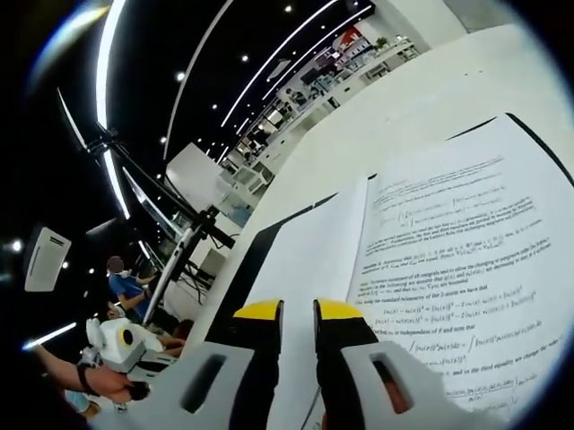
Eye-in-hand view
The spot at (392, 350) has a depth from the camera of 6cm.
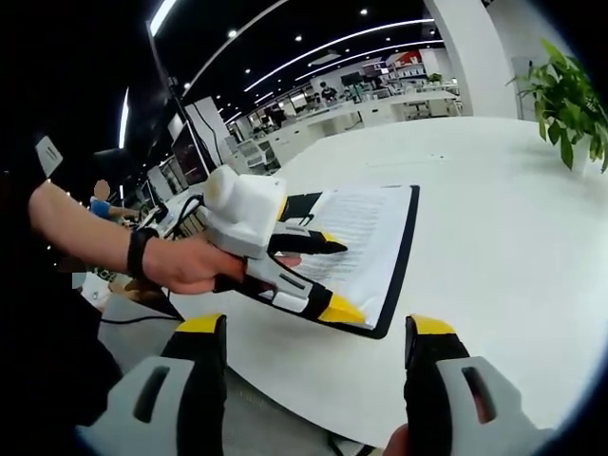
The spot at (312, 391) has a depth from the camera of 16cm.
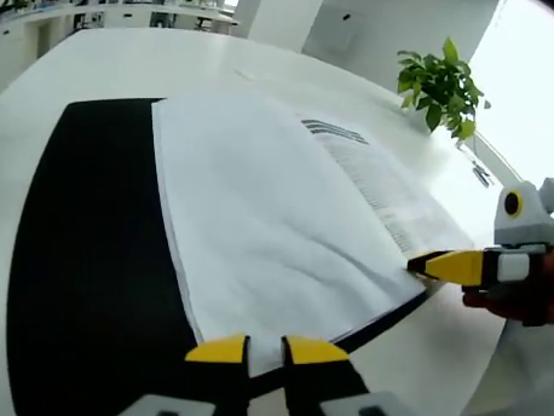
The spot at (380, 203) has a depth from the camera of 26cm.
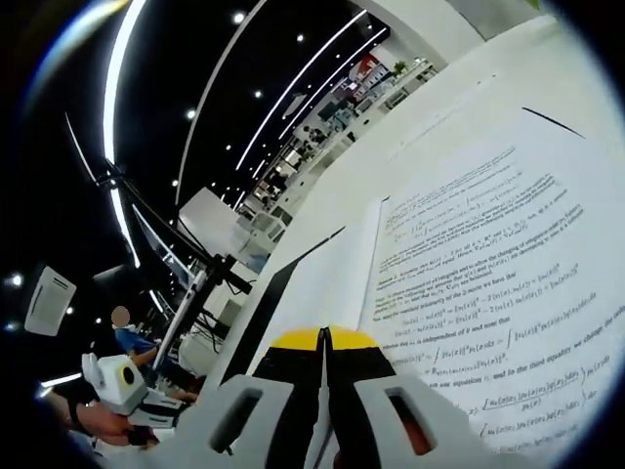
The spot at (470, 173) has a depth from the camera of 13cm.
